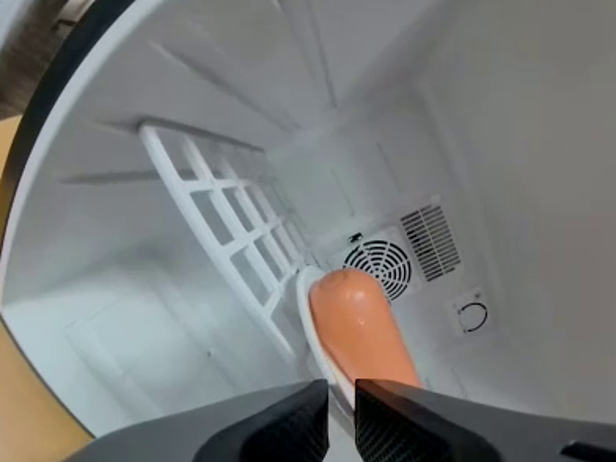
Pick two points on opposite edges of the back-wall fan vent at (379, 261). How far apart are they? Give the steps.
True span: about 7.8 cm
Opposite edges: (356, 244), (409, 284)
Span in pixels = sqrt((409 - 356)^2 + (284 - 244)^2) = 66 px
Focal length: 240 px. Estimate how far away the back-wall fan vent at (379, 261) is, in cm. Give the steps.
Depth = focal length * true span / span in pixels = 240 * 7.8 / 66 = 28.4 cm
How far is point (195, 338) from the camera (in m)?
0.277
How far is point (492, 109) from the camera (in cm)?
12.8
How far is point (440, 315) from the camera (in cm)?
29.2
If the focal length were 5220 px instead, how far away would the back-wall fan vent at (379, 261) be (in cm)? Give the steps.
Depth = focal length * true span / span in pixels = 5220 * 7.8 / 66 = 616.9 cm
